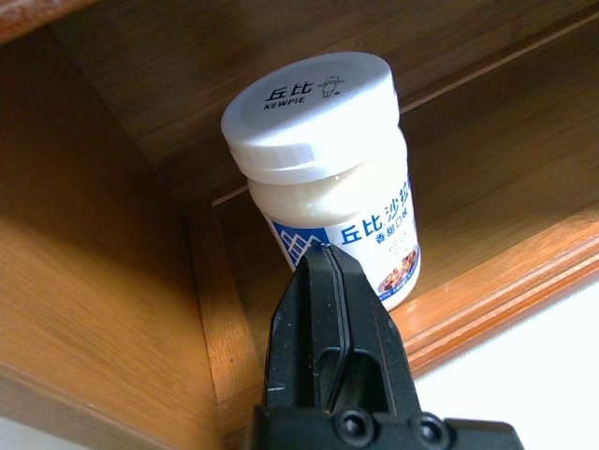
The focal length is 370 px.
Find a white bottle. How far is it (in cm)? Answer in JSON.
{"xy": [314, 138], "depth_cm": 10.0}
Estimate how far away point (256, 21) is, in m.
0.212
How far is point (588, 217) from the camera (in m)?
0.159
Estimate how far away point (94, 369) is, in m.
0.094
